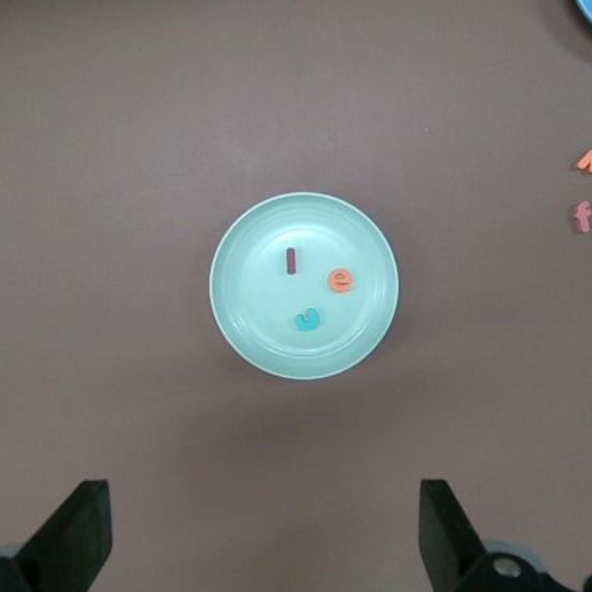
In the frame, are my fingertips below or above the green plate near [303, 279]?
Below.
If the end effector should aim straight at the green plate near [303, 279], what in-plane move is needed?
0.013 meters to the right, then 0.041 meters up.
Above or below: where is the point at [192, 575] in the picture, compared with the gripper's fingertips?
Below.
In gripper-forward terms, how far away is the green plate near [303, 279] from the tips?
0.406 meters.
